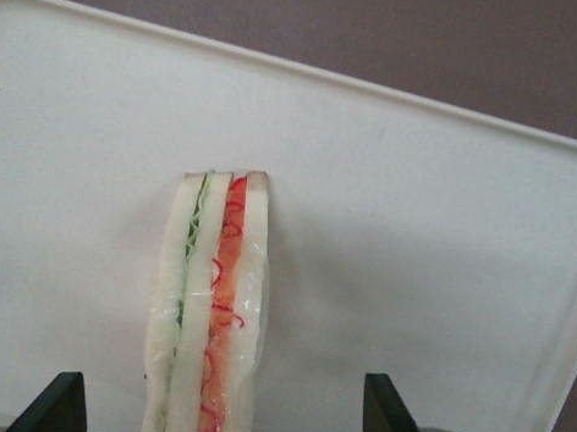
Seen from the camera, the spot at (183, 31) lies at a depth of 24.8 centimetres.
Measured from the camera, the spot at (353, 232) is 26.6 centimetres away.
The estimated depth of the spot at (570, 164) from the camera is 26.1 centimetres.
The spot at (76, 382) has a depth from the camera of 13.8 centimetres.
